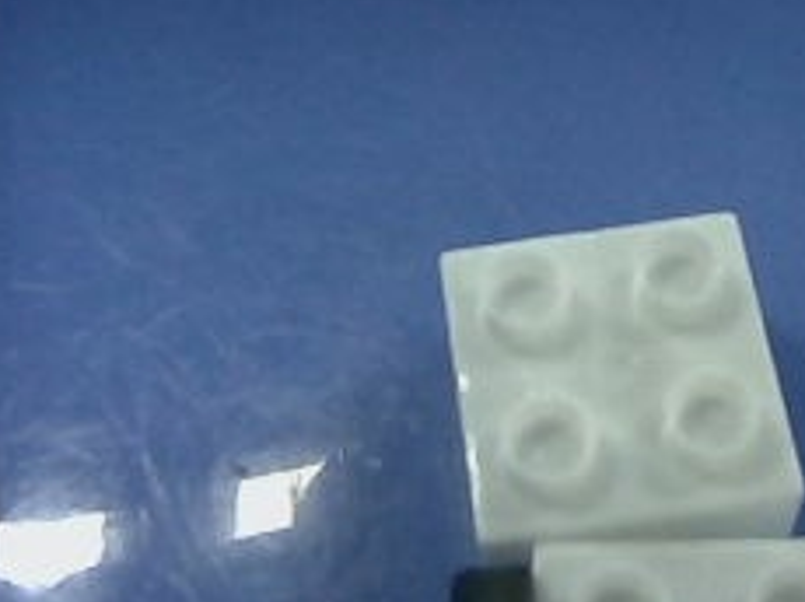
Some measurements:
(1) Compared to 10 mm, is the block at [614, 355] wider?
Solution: Yes
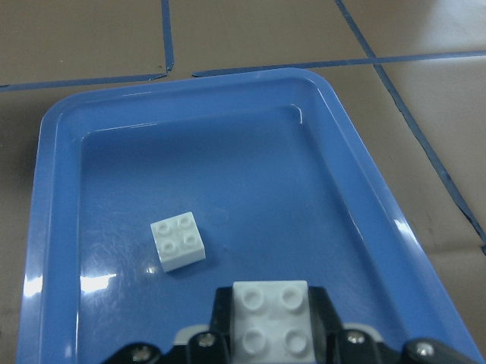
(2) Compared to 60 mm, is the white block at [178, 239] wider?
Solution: No
